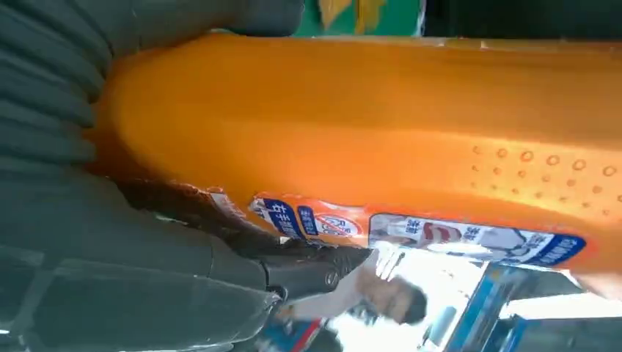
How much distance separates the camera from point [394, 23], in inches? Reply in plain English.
31.3 inches from the camera.
